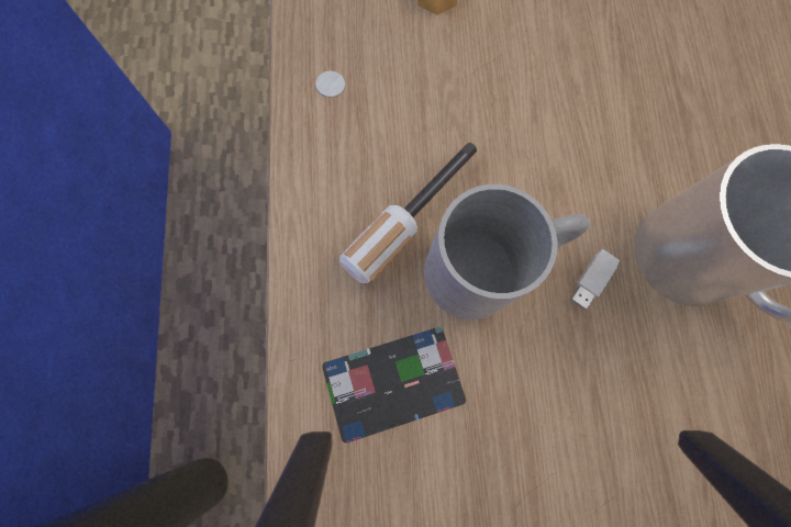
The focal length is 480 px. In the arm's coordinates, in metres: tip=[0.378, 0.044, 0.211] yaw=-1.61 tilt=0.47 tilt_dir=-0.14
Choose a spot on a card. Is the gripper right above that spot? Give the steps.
Card: at (392, 384)
Spot straight below the gripper: (422, 405)
Gap right in the image ≈ -0.020 m
Gap up in the image ≈ 0.013 m
Image right, in the arm's axes = (cos(yaw), sin(yaw)) = (cos(-1.61), sin(-1.61)) = (-0.039, -0.999)
Image up, in the arm's axes = (-sin(yaw), cos(yaw)) = (0.999, -0.039)
Move = gap right × image right + gap up × image up = -0.020 × (-0.039, -0.999) + 0.013 × (0.999, -0.039) = (0.014, 0.019) m
Target = tip + move = (0.378, 0.044) + (0.014, 0.019) = (0.392, 0.063) m
Distance to move = √(0.014² + 0.019²) = 0.024 m
Lined up (within 0.02 m)? 0.024 ≥ 0.02, so no
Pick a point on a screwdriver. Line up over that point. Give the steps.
Screwdriver: at (396, 226)
Spot straight below the gripper: (422, 405)
Gap right in the image ≈ -0.019 m
Gap up in the image ≈ 0.115 m
Image right, in the arm's axes = (cos(yaw), sin(yaw)) = (cos(-1.61), sin(-1.61)) = (-0.039, -0.999)
Image up, in the arm's axes = (-sin(yaw), cos(yaw)) = (0.999, -0.039)
Move = gap right × image right + gap up × image up = -0.019 × (-0.039, -0.999) + 0.115 × (0.999, -0.039) = (0.116, 0.014) m
Target = tip + move = (0.378, 0.044) + (0.116, 0.014) = (0.494, 0.058) m
Distance to move = √(0.116² + 0.014²) = 0.117 m
Lined up already (within 0.02 m)? 0.117 ≥ 0.02, so no
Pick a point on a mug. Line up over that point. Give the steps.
Mug: at (493, 249)
Spot straight below the gripper: (422, 405)
Gap right in the image ≈ 0.053 m
Gap up in the image ≈ 0.106 m
Image right, in the arm's axes = (cos(yaw), sin(yaw)) = (cos(-1.61), sin(-1.61)) = (-0.039, -0.999)
Image up, in the arm's axes = (-sin(yaw), cos(yaw)) = (0.999, -0.039)
Move = gap right × image right + gap up × image up = 0.053 × (-0.039, -0.999) + 0.106 × (0.999, -0.039) = (0.104, -0.057) m
Target = tip + move = (0.378, 0.044) + (0.104, -0.057) = (0.482, -0.013) m
Distance to move = √(0.104² + (-0.057)²) = 0.119 m
Lined up already (within 0.02 m)? 0.119 ≥ 0.02, so no
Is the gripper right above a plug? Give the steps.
Plug: at (594, 278)
Spot straight below the gripper: (422, 405)
Gap right in the image ≈ 0.123 m
Gap up in the image ≈ 0.085 m
Image right, in the arm's axes = (cos(yaw), sin(yaw)) = (cos(-1.61), sin(-1.61)) = (-0.039, -0.999)
Image up, in the arm's axes = (-sin(yaw), cos(yaw)) = (0.999, -0.039)
Move = gap right × image right + gap up × image up = 0.123 × (-0.039, -0.999) + 0.085 × (0.999, -0.039) = (0.080, -0.126) m
Target = tip + move = (0.378, 0.044) + (0.080, -0.126) = (0.458, -0.082) m
Distance to move = √(0.080² + (-0.126)²) = 0.149 m
Lined up (within 0.02 m)? 0.149 ≥ 0.02, so no
